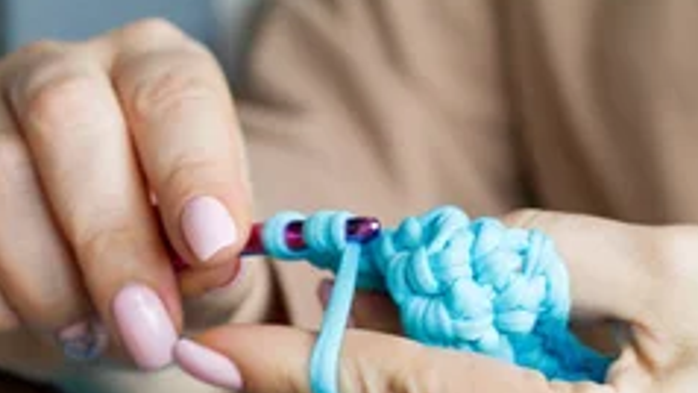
Q1. need width of the crochet hook seen at <297, 239>
Answer in a sentence.
A1. The real width of the crochet hook seen at <297, 239> is roughly 0.006m.

